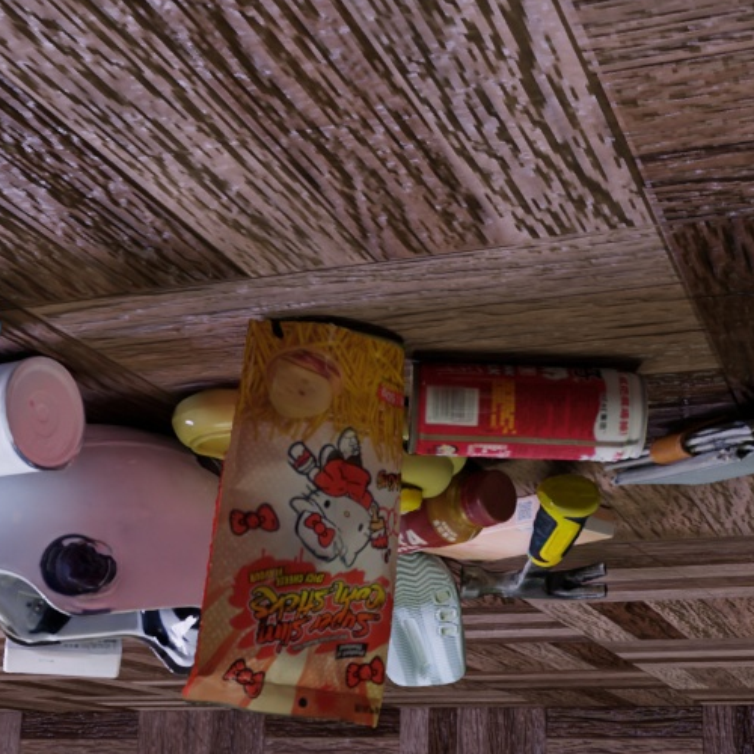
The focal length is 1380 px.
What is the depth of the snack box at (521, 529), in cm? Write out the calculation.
Endpoints: (404, 550), (611, 510)
True size ≈ 17.7 cm
Apparent size = √((611 − 404)² + (550 − 510)²) = 211 px
Distance from the camera = focal length × true size ÷ apparent size = 1380 × 17.7 ÷ 211 = 115.8 cm
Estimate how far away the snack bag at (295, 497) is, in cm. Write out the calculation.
Endpoints: (346, 325), (279, 713)
True size ≈ 21.2 cm
Apparent size = √((346 − 279)² + (713 − 325)²) = 394 px
Distance from the camera = focal length × true size ÷ apparent size = 1380 × 21.2 ÷ 394 = 74.3 cm
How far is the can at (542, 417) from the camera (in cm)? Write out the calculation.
Endpoints: (408, 407), (648, 416)
True size ≈ 13.7 cm
Apparent size = √((648 − 408)² + (416 − 407)²) = 240 px
Distance from the camera = focal length × true size ÷ apparent size = 1380 × 13.7 ÷ 240 = 78.8 cm
